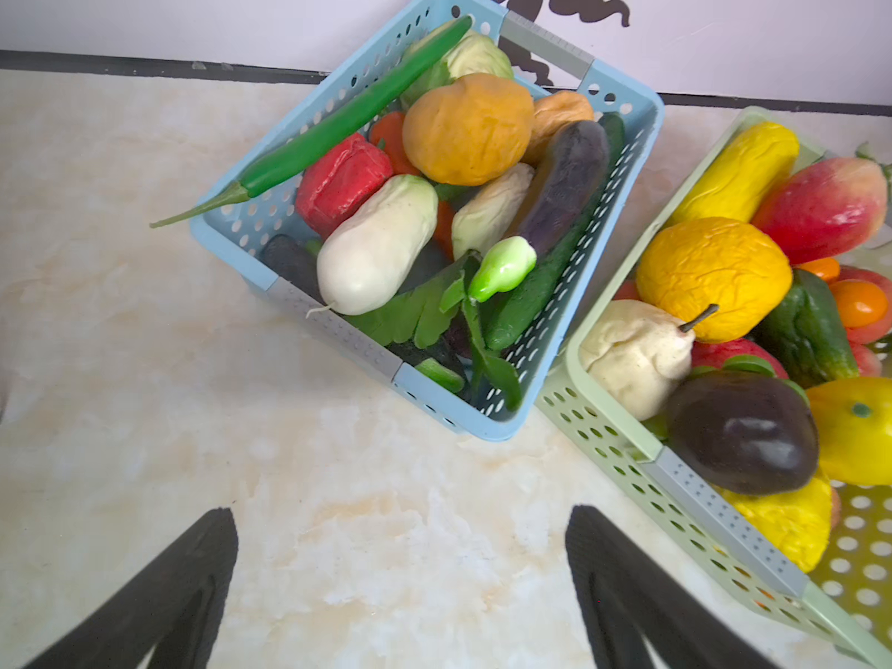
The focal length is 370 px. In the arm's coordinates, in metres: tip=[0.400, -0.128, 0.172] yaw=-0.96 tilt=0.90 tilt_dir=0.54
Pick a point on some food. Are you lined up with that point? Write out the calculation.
Food: pixel (709, 261)
Going straight down, the gripper lands at: (370, 515)
Error right in the image: about 0.185 m
Error up in the image: about 0.121 m
Image right, in the arm's axes = (cos(yaw), sin(yaw)) = (cos(-0.96), sin(-0.96)) = (0.574, -0.819)
Image up, in the arm's axes = (-sin(yaw), cos(yaw)) = (0.819, 0.574)
Move = error right * image right + error up * image up = 0.185 * (0.574, -0.819) + 0.121 * (0.819, 0.574) = (0.205, -0.082) m
Goal = tip + move = (0.400, -0.128) + (0.205, -0.082) = (0.605, -0.210) m
Distance to move = sqrt(0.205^2 + (-0.082)^2) = 0.221 m
Lined up (within 0.02 m)? 0.221 >= 0.02, so no
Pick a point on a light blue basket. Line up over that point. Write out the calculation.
Light blue basket: pixel (612, 96)
Going straight down, the gripper lands at: (370, 515)
Error right in the image: about 0.190 m
Error up in the image: about 0.288 m
Image right, in the arm's axes = (cos(yaw), sin(yaw)) = (cos(-0.96), sin(-0.96)) = (0.574, -0.819)
Image up, in the arm's axes = (-sin(yaw), cos(yaw)) = (0.819, 0.574)
Move = error right * image right + error up * image up = 0.190 * (0.574, -0.819) + 0.288 * (0.819, 0.574) = (0.345, 0.010) m
Goal = tip + move = (0.400, -0.128) + (0.345, 0.010) = (0.745, -0.118) m
Distance to move = sqrt(0.345^2 + 0.010^2) = 0.345 m
Lined up already (within 0.02 m)? 0.345 >= 0.02, so no
